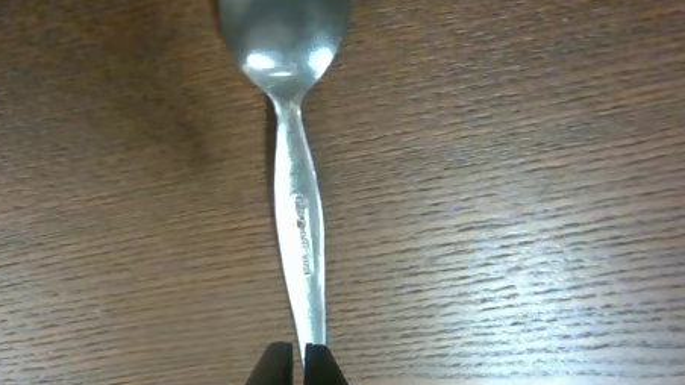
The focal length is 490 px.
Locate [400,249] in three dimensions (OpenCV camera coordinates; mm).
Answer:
(15, 15, 135)

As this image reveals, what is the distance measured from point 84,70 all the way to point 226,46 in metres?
0.04

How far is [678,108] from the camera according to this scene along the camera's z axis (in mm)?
126

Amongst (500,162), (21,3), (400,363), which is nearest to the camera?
(21,3)

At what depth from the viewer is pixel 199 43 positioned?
11.0cm

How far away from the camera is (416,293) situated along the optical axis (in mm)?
141

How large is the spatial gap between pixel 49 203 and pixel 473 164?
0.362ft

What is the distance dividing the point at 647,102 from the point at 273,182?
0.09 meters

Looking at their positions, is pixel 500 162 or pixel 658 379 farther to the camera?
pixel 658 379

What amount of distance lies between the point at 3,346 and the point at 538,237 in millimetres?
158

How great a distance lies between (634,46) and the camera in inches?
4.67

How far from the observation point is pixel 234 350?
0.14m

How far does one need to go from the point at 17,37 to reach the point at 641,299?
0.18 m

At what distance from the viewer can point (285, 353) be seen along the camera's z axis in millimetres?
86

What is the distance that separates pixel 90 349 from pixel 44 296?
2.2 centimetres

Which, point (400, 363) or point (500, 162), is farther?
point (400, 363)

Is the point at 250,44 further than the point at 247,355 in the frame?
No

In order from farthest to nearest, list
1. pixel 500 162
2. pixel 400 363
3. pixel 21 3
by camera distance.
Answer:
pixel 400 363 → pixel 500 162 → pixel 21 3

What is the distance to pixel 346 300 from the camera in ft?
0.46

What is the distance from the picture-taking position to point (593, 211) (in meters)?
0.14

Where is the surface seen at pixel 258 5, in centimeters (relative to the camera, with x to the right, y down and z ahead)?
(-1.8, -4.0, 10.4)

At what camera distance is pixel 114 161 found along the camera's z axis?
0.391 ft

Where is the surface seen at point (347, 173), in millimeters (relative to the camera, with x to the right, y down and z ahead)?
(1, -5, 125)
